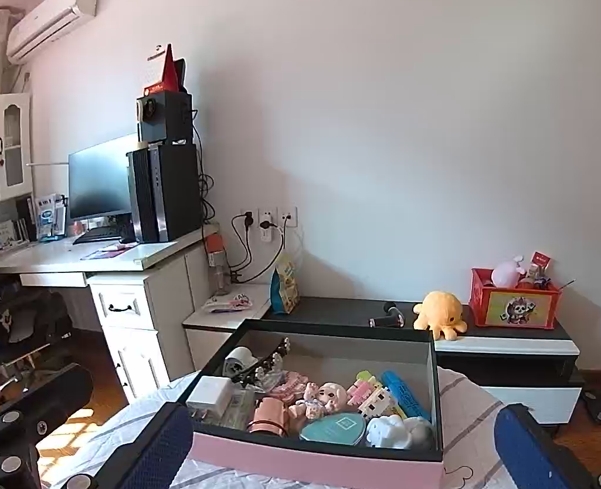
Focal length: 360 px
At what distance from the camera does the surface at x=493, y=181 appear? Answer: 1.26 m
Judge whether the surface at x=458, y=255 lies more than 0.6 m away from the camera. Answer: Yes
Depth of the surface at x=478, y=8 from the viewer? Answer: 1.12 m
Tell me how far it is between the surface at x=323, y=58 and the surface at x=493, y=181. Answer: 0.83 m
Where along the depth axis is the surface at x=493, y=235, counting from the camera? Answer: 1.30 m
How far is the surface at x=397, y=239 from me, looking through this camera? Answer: 1.41 m
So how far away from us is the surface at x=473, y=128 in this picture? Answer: 1.24 m
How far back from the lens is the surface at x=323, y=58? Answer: 1.33 m
